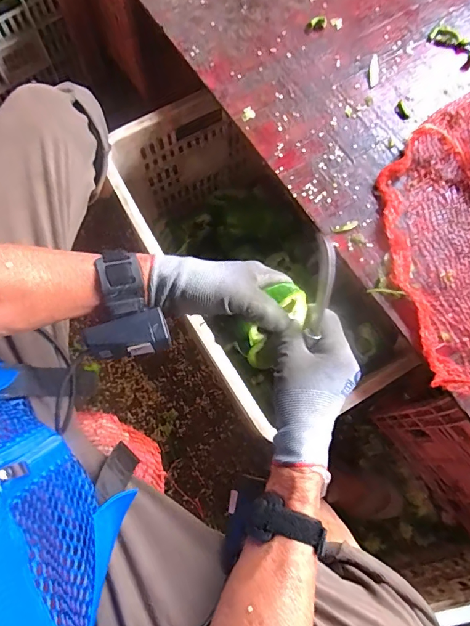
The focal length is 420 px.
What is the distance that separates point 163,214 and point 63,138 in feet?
1.18

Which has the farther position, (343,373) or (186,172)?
(186,172)

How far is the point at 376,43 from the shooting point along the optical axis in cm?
62.0

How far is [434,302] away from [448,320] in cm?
2.5

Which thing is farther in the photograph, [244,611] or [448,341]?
[448,341]

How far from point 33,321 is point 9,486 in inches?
6.74

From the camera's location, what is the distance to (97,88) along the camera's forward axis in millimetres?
961

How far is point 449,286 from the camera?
19.99 inches

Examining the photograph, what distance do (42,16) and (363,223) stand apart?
0.76m

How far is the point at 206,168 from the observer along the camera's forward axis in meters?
0.83

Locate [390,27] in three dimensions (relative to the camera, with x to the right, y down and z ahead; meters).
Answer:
(0.223, -0.407, 0.630)

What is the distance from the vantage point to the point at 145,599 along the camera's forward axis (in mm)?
392

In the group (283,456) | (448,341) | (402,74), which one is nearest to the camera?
(283,456)

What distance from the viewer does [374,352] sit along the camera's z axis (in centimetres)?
70.4

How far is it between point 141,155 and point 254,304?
1.491 feet

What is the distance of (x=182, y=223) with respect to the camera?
89.2cm

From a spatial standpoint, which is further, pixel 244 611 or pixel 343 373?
pixel 343 373

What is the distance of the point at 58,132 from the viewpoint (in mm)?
497

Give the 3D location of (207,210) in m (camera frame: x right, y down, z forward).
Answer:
(-0.058, -0.211, 0.899)

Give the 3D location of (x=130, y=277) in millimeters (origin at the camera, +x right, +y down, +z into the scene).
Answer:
(-90, -29, 366)

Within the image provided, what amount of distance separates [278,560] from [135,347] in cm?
20.5

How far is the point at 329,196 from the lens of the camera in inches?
21.35

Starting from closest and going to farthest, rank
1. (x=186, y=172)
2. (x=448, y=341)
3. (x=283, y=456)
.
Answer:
(x=283, y=456), (x=448, y=341), (x=186, y=172)
